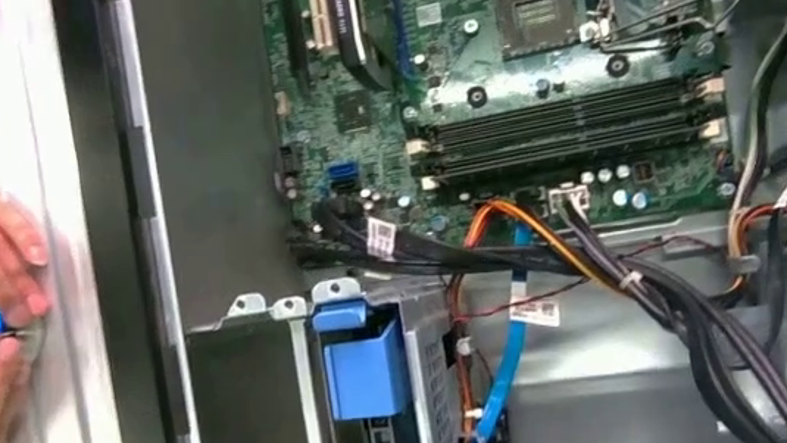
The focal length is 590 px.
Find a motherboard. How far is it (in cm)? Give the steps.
Location: (459, 66)
Opposite edges: (272, 83), (723, 83)
Apparent size = 723 - 272 = 451 px
Real size: about 24.6 cm
Depth = focal length * real size / apparent size = 590 * 24.6 / 451 = 32.2 cm
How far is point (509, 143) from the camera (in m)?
0.315
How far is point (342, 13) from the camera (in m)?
0.267
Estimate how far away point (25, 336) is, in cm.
41.4
